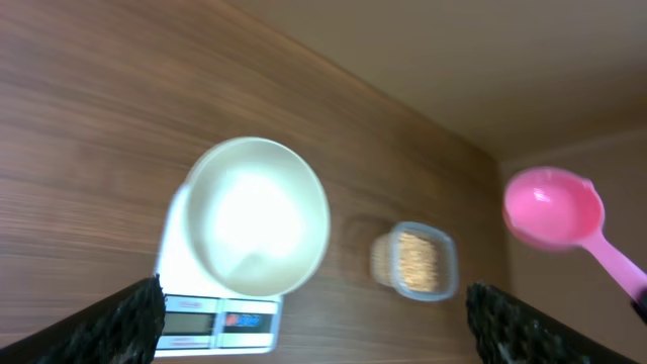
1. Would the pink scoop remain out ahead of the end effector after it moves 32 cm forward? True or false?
False
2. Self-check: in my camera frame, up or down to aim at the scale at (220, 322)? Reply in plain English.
Shift down.
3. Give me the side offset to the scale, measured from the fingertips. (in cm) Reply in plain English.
Estimate: 12 cm left.
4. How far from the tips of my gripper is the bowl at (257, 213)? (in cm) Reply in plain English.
Estimated at 32 cm.
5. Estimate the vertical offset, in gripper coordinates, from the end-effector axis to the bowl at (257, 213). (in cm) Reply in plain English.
You'd move 14 cm down.
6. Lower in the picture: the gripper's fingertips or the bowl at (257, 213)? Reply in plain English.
In the picture, the gripper's fingertips appear lower than the bowl at (257, 213).
